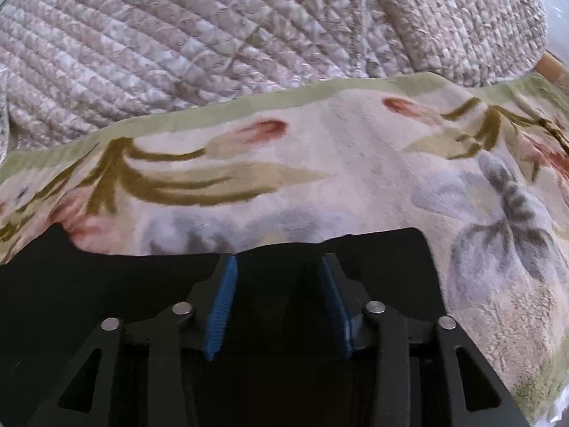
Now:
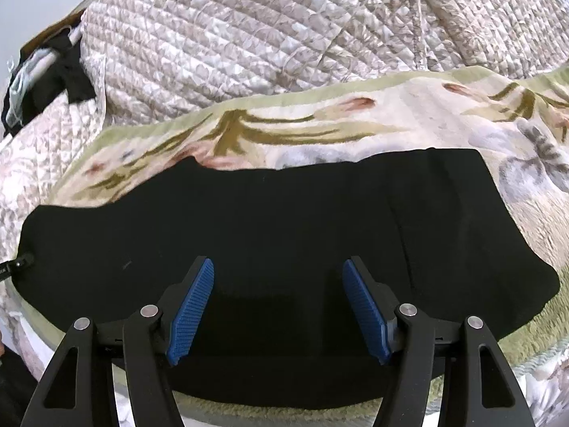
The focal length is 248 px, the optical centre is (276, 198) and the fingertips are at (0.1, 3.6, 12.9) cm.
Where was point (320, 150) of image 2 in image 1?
[197, 218]
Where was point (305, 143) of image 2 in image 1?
[181, 203]
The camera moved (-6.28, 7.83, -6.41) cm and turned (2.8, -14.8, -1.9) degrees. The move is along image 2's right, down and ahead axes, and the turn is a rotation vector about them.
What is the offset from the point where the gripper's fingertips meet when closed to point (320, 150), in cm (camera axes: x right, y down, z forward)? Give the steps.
Same point in image 1: (197, 218)
Lens distortion: small
Without the rotation = (197, 218) rotated by (-2.8, 14.8, 1.9) degrees = (263, 228)
Parallax in y = 228 - 150 = 78 px
Pixels from centre = 228 - 198 = 30 px
Depth = (focal length * move down - pixels from centre * move ahead) / parallax = (248 * 7.83 - 30 * (-6.41)) / 78 = (1941.84 - (-192.3)) / 78 = 2134.14 / 78 = 27.4 cm
Right of the camera ~ 5.0 cm
Down from the camera ~ -5.4 cm
Offset = (right, down, depth) - fingertips = (5.0, -5.4, 27.4) - (0.1, 3.6, 12.9) = (4.9, -9.0, 14.5) cm
Between the fingers? no
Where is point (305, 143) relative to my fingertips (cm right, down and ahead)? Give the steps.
Same point in image 1: (181, 203)
Lens distortion: small
Without the rotation = (181, 203) rotated by (-2.8, 14.8, 1.9) degrees = (249, 213)
Parallax in y = 213 - 143 = 70 px
Pixels from centre = 213 - 198 = 15 px
Depth = (focal length * move down - pixels from centre * move ahead) / parallax = (248 * 7.83 - 15 * (-6.41)) / 70 = (1941.84 - (-96.15)) / 70 = 2037.99 / 70 = 29.1 cm
Right of the camera ~ 3.5 cm
Down from the camera ~ -6.6 cm
Offset = (right, down, depth) - fingertips = (3.5, -6.6, 29.1) - (0.1, 3.6, 12.9) = (3.4, -10.2, 16.2) cm
Between the fingers? no
